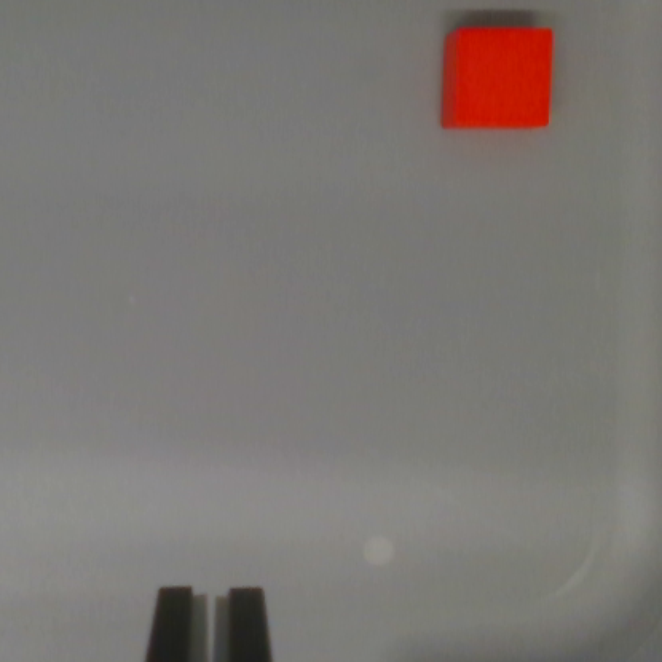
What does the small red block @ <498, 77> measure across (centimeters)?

4.7 cm wide.

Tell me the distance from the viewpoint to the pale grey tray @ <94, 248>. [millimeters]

About 464 mm from the camera.

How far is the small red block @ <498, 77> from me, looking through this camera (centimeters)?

The camera is 44.7 cm from the small red block @ <498, 77>.

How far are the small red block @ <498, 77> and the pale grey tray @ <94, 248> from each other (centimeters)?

Approximately 20.3 cm.

